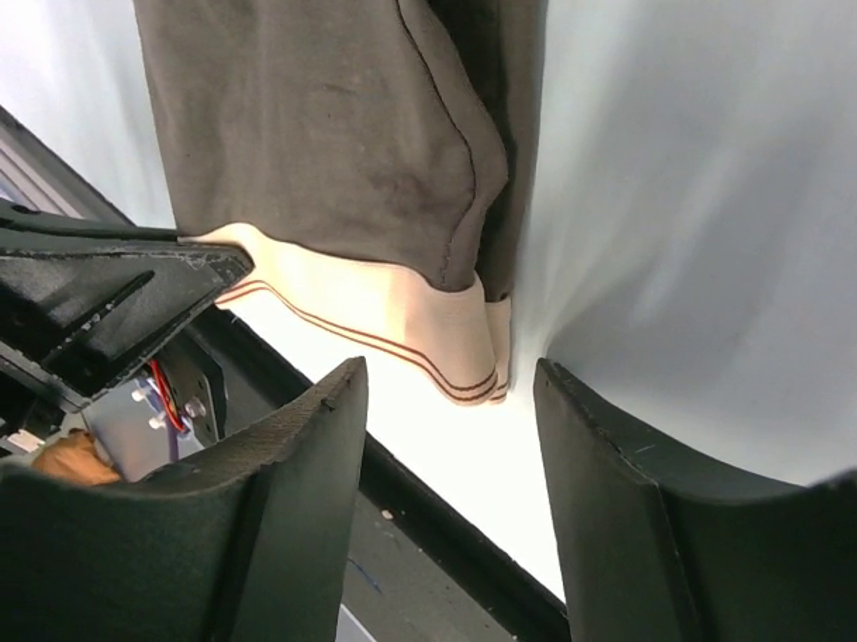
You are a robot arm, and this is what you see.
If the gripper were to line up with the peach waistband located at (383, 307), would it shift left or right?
Left
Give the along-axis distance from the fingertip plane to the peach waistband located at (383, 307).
3.3 cm
